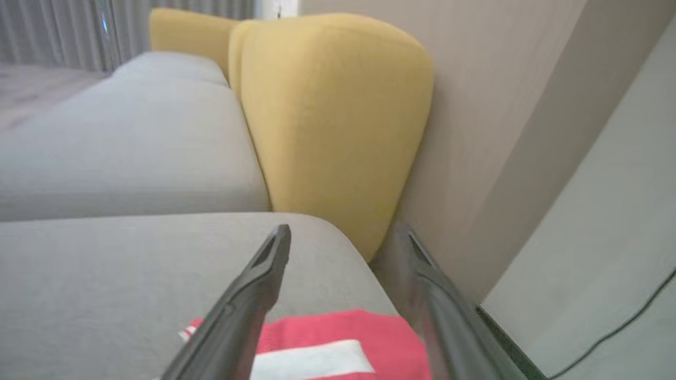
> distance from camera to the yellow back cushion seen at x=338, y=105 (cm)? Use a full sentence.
The yellow back cushion seen at x=338, y=105 lies at roughly 46.4 cm from the camera.
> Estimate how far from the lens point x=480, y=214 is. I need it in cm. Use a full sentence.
The depth of point x=480, y=214 is 49.9 cm.
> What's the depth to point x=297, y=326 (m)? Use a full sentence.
The camera is separated from point x=297, y=326 by 0.240 m.
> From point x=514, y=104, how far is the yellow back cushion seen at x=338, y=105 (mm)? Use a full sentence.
The real-world distance between point x=514, y=104 and the yellow back cushion seen at x=338, y=105 is approximately 291 mm.
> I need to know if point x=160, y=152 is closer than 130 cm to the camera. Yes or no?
yes
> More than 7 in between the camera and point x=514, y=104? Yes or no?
yes
